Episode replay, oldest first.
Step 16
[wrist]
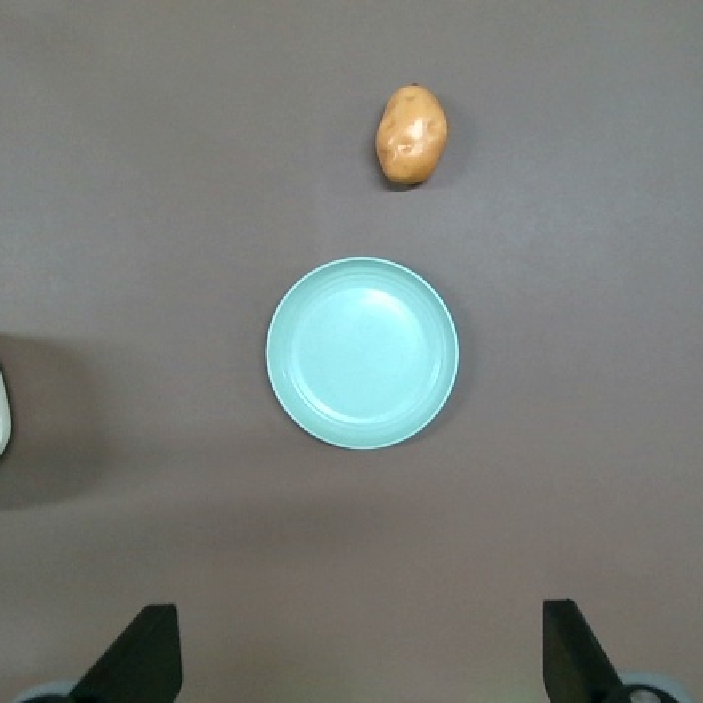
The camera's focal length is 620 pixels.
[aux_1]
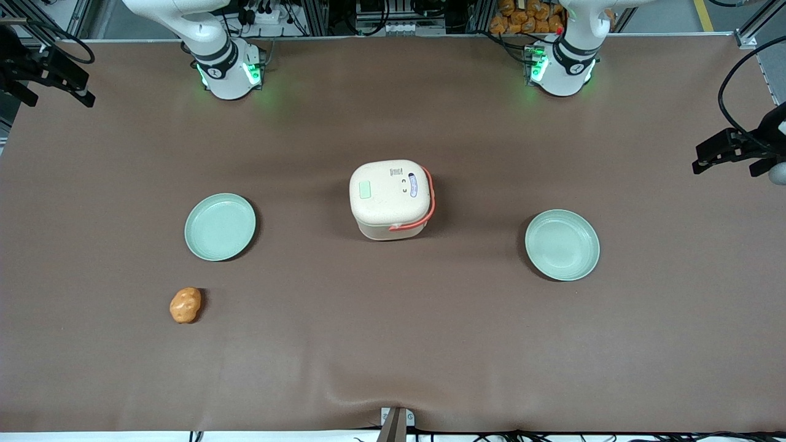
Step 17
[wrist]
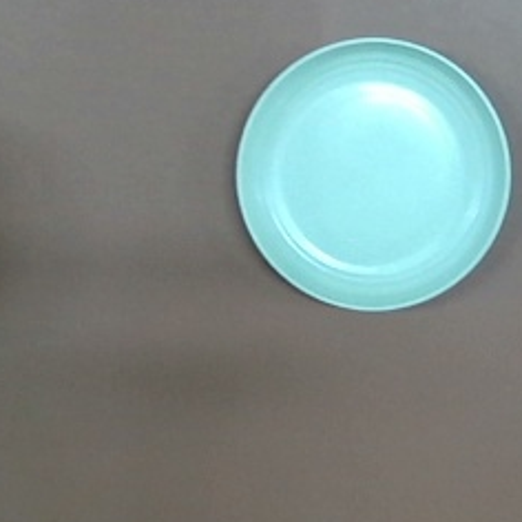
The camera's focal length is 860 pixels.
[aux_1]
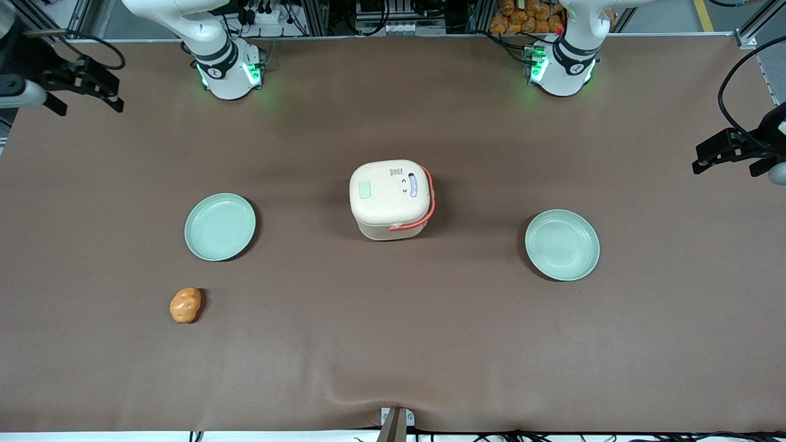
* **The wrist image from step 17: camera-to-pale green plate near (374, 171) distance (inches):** 25.0
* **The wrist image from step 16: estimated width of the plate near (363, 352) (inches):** 7.9
